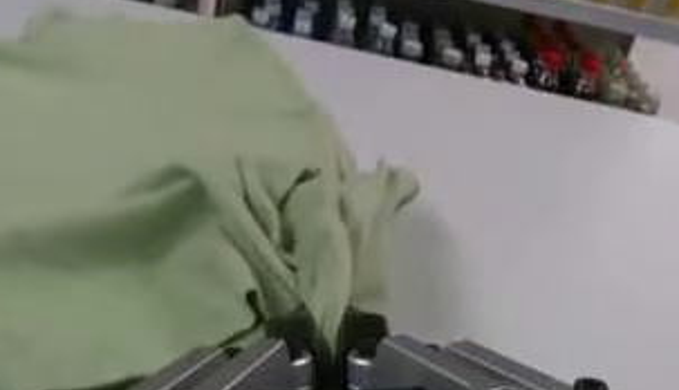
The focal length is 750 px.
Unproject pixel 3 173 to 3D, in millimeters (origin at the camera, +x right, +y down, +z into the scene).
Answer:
(-150, -9, 333)

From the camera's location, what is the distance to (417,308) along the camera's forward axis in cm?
32.5

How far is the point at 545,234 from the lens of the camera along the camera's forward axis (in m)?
0.41

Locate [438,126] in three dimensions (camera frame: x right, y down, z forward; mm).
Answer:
(68, -47, 510)

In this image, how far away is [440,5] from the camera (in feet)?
5.35

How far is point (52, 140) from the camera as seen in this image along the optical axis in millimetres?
366

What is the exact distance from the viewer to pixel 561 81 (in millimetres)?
1492

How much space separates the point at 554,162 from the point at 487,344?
8.81 inches

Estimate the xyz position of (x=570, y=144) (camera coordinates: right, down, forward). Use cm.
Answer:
(16.8, -3.6, 53.8)

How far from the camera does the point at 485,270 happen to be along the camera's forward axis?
365 mm

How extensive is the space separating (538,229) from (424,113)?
0.490 feet

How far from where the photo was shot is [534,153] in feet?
1.66

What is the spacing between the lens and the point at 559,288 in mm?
364

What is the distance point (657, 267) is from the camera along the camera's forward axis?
401 millimetres
